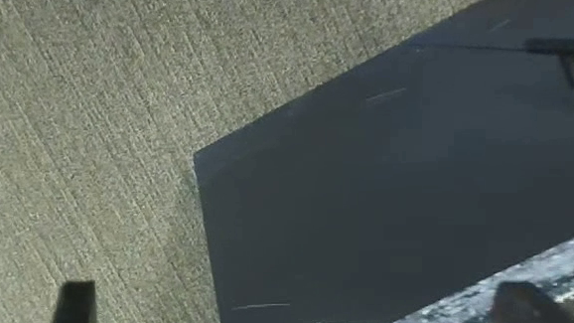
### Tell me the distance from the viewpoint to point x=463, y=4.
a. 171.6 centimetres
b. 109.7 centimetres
b

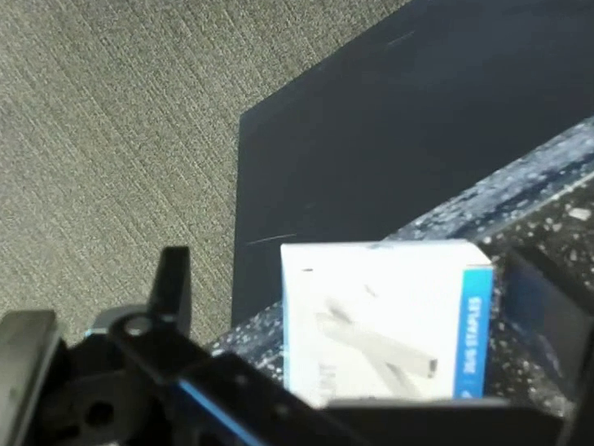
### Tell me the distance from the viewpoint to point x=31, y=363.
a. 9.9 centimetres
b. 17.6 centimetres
a

